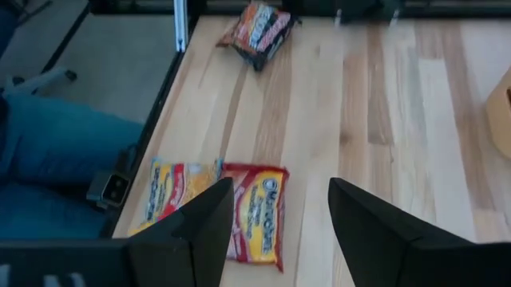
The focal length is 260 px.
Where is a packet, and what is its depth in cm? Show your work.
Position in the image: (259, 180)
Opposite edges: (250, 262), (255, 165)
Size in the image = √((255 − 250)² + (262 − 165)²) = 97 px
Physical size ≈ 13.0 cm
Distance from the camera = focal length × physical size / size in the image = 260 × 13.0 / 97 = 34.8 cm
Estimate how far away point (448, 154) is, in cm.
38.1
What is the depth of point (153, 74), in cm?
159.5
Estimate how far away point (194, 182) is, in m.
0.360
